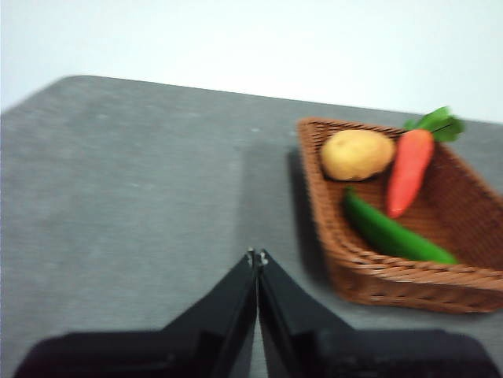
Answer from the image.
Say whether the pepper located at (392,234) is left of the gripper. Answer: No.
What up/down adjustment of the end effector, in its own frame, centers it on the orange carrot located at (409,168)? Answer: You'd move 5.0 cm down.
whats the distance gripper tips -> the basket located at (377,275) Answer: About 13.2 cm from the basket located at (377,275).
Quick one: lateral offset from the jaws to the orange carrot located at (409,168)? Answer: 17.4 cm to the right, more or less.
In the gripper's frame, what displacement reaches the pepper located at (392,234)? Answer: The gripper should go 11.8 cm to the right, 7.5 cm down and 16.5 cm forward.
